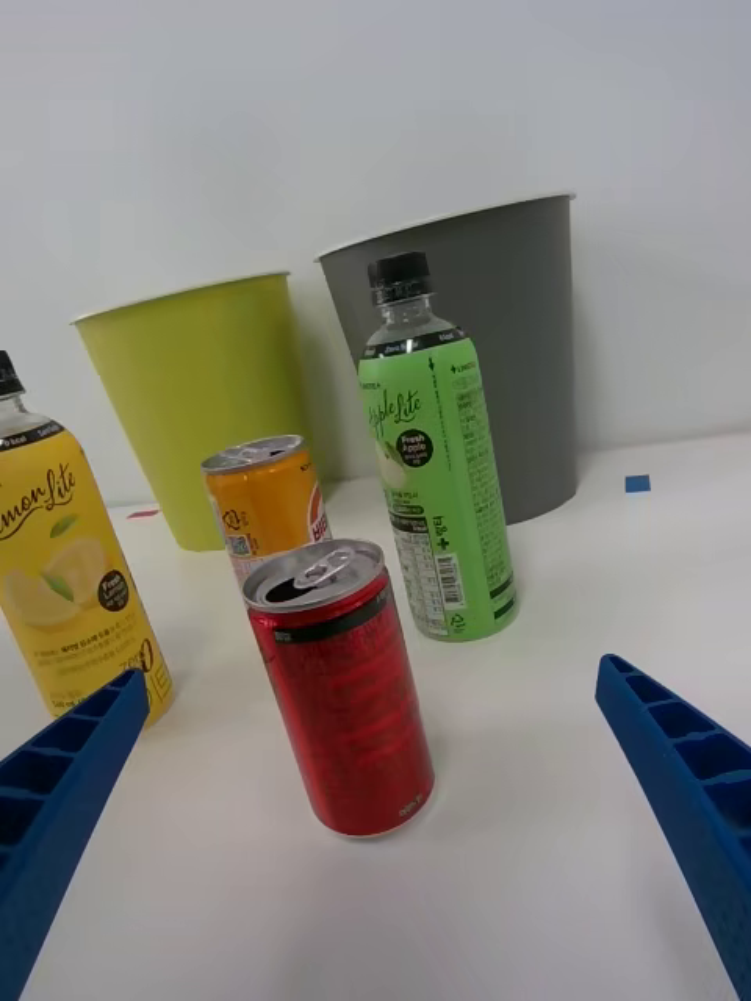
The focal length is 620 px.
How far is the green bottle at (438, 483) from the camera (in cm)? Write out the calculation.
Actual size ≈ 20.6 cm
Edges: (397, 256), (467, 639)
Size in pixels = √((467 - 397)² + (639 - 256)²) = 389 px
Depth = focal length · actual size / size in pixels = 620 · 20.6 / 389 = 32.8 cm
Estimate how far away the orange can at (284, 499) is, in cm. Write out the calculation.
Actual size ≈ 5.1 cm
Edges: (219, 522), (320, 488)
Size in pixels = √((320 - 219)² + (522 - 488)²) = 107 px
Depth = focal length · actual size / size in pixels = 620 · 5.1 / 107 = 29.6 cm
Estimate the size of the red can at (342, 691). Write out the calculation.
Actual size ≈ 11.2 cm
Edges: (306, 547), (378, 834)
Size in pixels = √((378 - 306)² + (834 - 547)²) = 296 px
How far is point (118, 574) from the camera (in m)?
0.320
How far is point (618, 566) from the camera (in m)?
0.386
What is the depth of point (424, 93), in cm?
53.0
